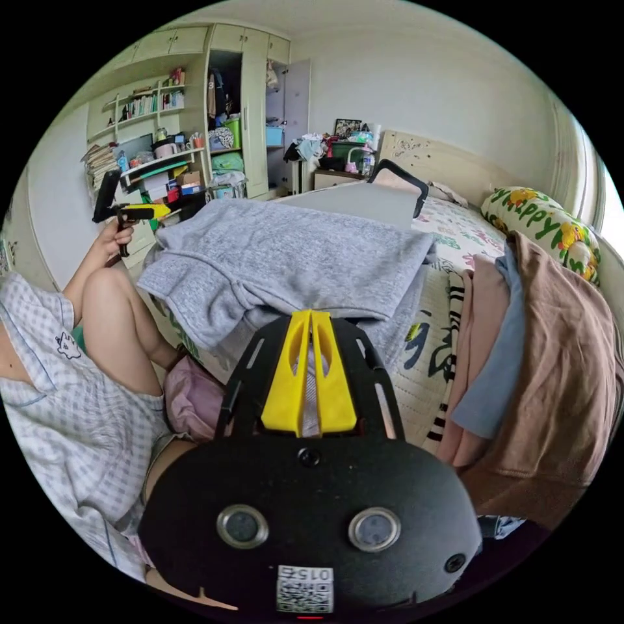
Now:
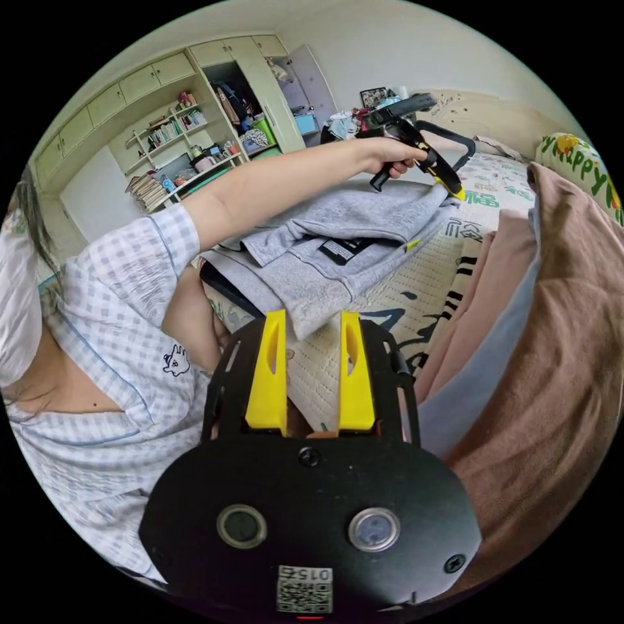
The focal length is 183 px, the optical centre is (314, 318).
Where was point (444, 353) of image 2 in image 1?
[469, 355]
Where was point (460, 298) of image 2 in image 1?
[459, 316]
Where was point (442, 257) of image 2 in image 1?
[435, 285]
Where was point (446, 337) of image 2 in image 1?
[466, 343]
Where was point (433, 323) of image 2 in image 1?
[448, 334]
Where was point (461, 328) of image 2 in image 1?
[475, 336]
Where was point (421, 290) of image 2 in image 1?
[432, 309]
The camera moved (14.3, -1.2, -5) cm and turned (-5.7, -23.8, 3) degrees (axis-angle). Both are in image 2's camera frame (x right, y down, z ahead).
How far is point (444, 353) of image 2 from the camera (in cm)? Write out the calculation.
Match in image 1: (469, 355)
Lens distortion: too large to triangulate
Depth ≈ 14.3 cm
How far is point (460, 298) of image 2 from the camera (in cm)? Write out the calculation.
Match in image 1: (459, 316)
Lens distortion: too large to triangulate
Depth ≈ 17.6 cm
